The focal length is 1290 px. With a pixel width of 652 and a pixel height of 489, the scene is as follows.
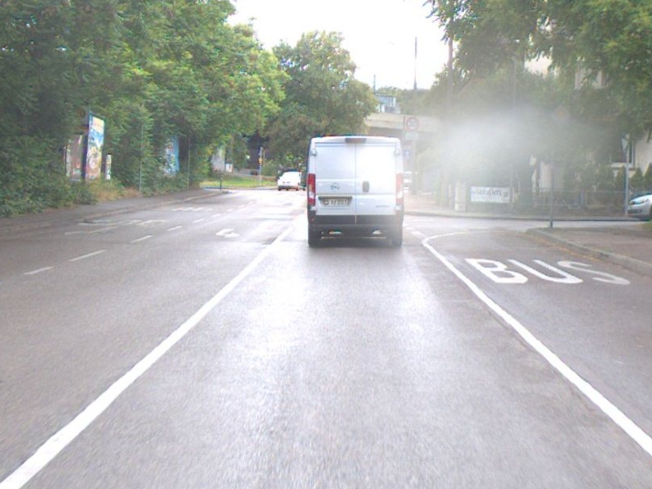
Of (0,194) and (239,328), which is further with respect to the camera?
(0,194)

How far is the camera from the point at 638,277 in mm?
19743

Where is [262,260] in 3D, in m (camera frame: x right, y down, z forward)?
(-1.13, 0.26, 23.16)

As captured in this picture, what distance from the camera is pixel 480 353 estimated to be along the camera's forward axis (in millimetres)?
11168

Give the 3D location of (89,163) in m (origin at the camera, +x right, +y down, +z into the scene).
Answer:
(-9.36, -3.07, 51.68)

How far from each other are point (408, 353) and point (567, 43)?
22.1 m

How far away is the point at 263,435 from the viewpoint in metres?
7.69

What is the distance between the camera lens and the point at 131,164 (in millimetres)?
60522

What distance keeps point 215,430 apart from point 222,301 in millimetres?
7720

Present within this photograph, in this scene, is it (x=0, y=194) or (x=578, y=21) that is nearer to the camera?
(x=578, y=21)

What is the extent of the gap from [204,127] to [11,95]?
131 feet

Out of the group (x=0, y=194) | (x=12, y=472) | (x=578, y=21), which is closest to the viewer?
(x=12, y=472)

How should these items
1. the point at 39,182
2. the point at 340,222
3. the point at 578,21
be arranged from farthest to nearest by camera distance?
the point at 39,182 → the point at 578,21 → the point at 340,222

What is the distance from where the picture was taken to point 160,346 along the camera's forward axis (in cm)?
1136

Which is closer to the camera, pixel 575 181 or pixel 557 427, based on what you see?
pixel 557 427

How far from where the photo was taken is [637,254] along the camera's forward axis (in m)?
22.3

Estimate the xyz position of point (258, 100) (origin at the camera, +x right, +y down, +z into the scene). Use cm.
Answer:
(-402, -820, 7670)

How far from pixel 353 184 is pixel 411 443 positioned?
18.8m

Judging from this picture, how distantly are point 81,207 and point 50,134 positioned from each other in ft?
11.1

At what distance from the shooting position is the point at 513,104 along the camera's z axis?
4936 centimetres

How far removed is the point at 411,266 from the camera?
21282 millimetres

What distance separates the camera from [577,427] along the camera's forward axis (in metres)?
7.97

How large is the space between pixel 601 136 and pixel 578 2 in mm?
6218
